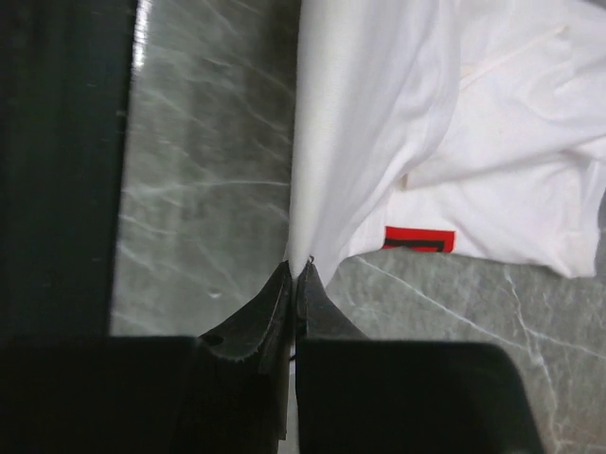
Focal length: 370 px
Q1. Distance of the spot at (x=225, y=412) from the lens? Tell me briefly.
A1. The camera is separated from the spot at (x=225, y=412) by 0.05 m.

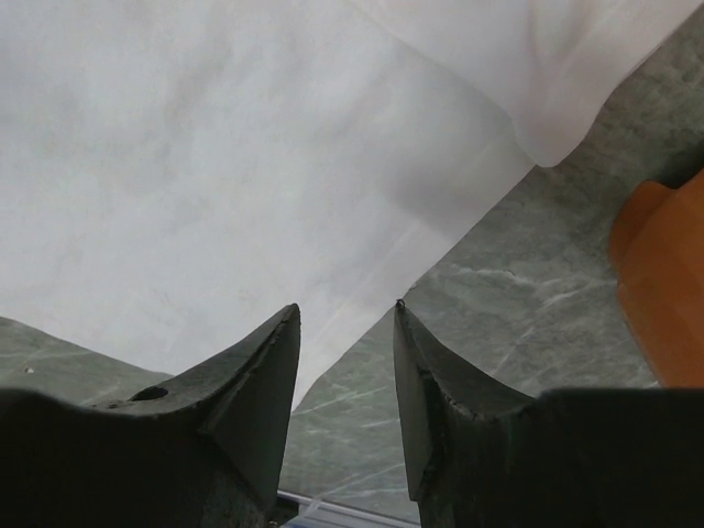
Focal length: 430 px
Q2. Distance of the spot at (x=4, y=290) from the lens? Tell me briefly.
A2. The camera is separated from the spot at (x=4, y=290) by 0.24 m.

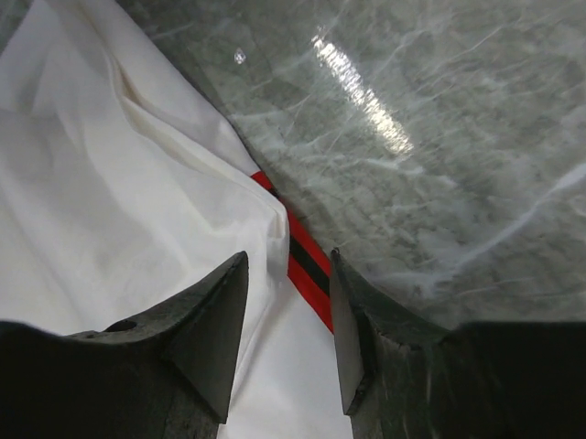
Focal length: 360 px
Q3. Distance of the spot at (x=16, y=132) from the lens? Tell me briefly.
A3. The camera is separated from the spot at (x=16, y=132) by 0.21 m.

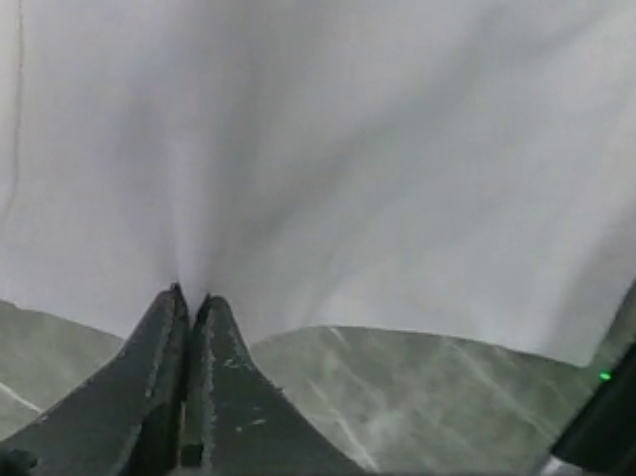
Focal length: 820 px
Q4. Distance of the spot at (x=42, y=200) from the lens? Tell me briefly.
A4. The camera is separated from the spot at (x=42, y=200) by 0.20 m.

